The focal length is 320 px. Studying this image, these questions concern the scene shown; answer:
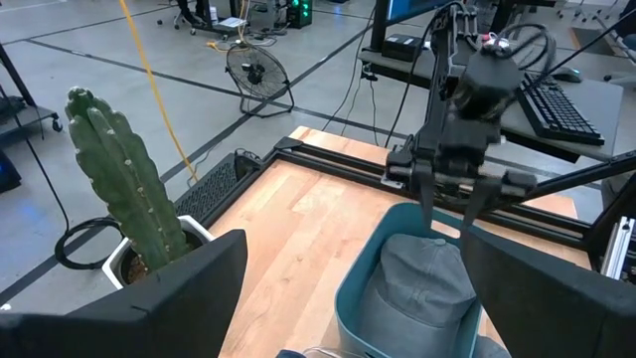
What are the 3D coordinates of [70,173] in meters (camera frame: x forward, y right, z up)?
(2.130, -1.675, 0.058)

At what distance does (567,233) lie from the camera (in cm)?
68.4

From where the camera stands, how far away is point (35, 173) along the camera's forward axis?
2.114 m

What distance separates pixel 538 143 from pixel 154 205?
3.252 ft

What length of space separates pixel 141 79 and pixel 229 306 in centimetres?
386.6

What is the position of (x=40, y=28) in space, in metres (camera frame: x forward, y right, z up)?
(4.343, -3.813, 2.093)

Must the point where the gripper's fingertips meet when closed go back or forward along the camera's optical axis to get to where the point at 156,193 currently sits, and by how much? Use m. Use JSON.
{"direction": "forward", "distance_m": 0.257}

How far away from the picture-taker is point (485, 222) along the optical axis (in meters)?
0.718

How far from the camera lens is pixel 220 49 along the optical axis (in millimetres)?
4171

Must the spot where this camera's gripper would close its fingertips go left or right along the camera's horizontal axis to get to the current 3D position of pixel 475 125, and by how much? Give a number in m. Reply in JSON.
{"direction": "right", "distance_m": 0.171}

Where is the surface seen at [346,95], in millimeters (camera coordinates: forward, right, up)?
(3269, 262, 875)

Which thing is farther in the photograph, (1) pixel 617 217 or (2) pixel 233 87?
(2) pixel 233 87

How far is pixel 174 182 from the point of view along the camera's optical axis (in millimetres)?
2085

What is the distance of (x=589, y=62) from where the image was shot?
4086 millimetres

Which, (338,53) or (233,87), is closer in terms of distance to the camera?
(233,87)

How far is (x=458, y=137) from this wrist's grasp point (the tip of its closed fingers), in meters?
0.316

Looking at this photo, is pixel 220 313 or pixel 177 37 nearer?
pixel 220 313

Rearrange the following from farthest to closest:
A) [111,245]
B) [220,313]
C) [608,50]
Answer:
[608,50], [111,245], [220,313]

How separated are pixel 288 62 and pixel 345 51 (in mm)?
890

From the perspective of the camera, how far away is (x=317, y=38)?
4.757 metres

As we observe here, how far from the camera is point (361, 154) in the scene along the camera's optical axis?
2.899 ft

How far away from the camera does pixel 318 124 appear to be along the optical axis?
9.153ft

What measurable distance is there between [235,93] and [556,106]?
109.62 inches

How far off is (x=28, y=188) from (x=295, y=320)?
233.8 centimetres

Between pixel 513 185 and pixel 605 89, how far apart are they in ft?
3.694

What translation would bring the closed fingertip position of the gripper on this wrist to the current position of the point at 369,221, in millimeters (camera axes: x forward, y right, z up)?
(588, 95, -65)

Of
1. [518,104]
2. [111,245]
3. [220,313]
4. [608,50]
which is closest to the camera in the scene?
[220,313]
